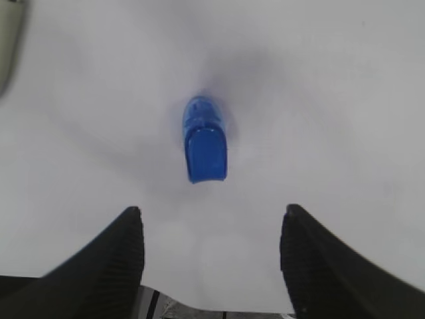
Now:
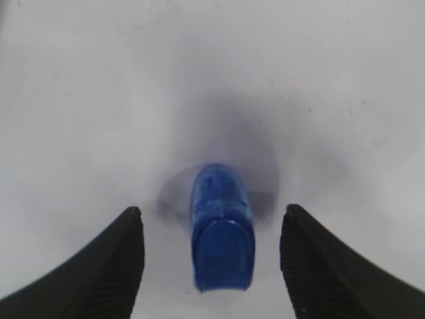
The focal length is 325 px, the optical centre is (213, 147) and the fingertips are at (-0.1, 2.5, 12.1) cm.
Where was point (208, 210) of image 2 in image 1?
[194, 123]
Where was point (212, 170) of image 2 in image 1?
[196, 100]
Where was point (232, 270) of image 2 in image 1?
[213, 164]
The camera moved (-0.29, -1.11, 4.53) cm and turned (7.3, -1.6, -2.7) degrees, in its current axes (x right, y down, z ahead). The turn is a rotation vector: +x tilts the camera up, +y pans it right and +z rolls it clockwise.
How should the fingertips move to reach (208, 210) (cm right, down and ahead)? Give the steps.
In image 1: (194, 123)
Lens distortion: small
Corrected for the turn = (194, 123) rotated by (-7.3, 1.6, 2.7) degrees = (203, 164)
Parallax in y = 164 − 210 = -46 px
Pixels from centre = 164 − 147 = 17 px
Depth = (focal length × move down − pixels from centre × move ahead) / parallax = (325 × (-1.11) − 17 × 4.53) / (-46) = (-360.75 − 77.01) / (-46) = -437.76 / (-46) = 9.5 cm
Right of the camera = (x − centre x) × depth / focal length = (208 − 213) × 9.5 / 325 = -0.1 cm
Down from the camera = (y − centre y) × depth / focal length = (210 − 147) × 9.5 / 325 = 1.8 cm
From the fingertips = (right, down, depth) − fingertips = (-0.1, 1.8, 9.5) − (-0.1, 2.5, 12.1) = (0.0, -0.7, -2.6) cm
If I closed now, would that point be between the fingertips? maybe
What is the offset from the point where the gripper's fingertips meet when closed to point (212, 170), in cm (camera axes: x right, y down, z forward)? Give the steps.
In image 1: (196, 100)
Lens distortion: small
Corrected for the turn = (196, 100) rotated by (-7.3, 1.6, 2.7) degrees = (206, 141)
Parallax in y = 141 − 170 = -29 px
Pixels from centre = 141 − 147 = -6 px
Depth = (focal length × move down − pixels from centre × move ahead) / parallax = (325 × (-1.11) − (-6) × 4.53) / (-29) = (-360.75 − (-27.18)) / (-29) = -333.57 / (-29) = 11.5 cm
Right of the camera = (x − centre x) × depth / focal length = (212 − 213) × 11.5 / 325 = 0.0 cm
Down from the camera = (y − centre y) × depth / focal length = (170 − 147) × 11.5 / 325 = 0.8 cm
From the fingertips = (right, down, depth) − fingertips = (0.0, 0.8, 11.5) − (-0.1, 2.5, 12.1) = (0.1, -1.7, -0.6) cm
If I closed now, would that point be between the fingertips? no
